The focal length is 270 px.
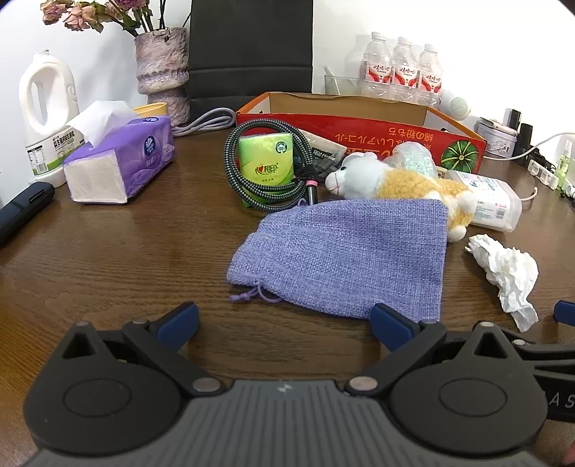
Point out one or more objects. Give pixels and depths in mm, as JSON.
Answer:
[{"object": "purple cloth pouch", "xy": [345, 259], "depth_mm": 176}, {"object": "green tissue pack", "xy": [266, 162], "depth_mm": 236}]

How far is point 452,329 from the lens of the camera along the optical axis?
0.147 m

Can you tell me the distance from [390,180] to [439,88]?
1.633 feet

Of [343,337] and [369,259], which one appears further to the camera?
[369,259]

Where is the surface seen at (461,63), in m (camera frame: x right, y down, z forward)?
(0.442, -0.445, 0.454)

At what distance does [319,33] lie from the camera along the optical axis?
18.81 inches

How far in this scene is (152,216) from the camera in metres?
0.248

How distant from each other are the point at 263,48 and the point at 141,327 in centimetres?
52.9

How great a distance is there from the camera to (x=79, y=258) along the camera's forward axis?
0.195m

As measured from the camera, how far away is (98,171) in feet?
0.778

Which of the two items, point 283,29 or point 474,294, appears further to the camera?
point 283,29

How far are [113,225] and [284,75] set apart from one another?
418 mm

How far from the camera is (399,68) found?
1.525 ft

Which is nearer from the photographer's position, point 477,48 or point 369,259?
point 369,259

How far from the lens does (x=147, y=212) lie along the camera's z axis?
254mm

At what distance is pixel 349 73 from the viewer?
53.2 cm

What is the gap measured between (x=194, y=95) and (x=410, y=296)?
55.0cm

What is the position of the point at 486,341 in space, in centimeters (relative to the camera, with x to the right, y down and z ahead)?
(7.3, 3.7, 7.2)
